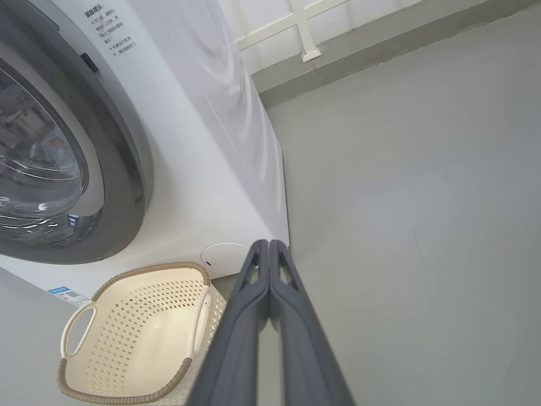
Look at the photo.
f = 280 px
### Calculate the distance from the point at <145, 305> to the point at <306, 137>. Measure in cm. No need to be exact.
roughly 58 cm

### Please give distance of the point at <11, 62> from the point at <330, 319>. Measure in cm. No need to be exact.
roughly 49 cm

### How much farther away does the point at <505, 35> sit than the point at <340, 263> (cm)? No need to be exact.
roughly 24 cm

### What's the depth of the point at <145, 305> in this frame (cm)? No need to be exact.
roughly 56 cm

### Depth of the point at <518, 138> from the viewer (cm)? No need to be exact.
roughly 50 cm

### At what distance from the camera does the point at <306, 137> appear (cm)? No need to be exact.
roughly 79 cm

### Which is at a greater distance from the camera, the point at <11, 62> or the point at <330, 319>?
the point at <330, 319>

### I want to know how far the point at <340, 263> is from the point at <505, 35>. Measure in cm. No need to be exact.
roughly 79 cm

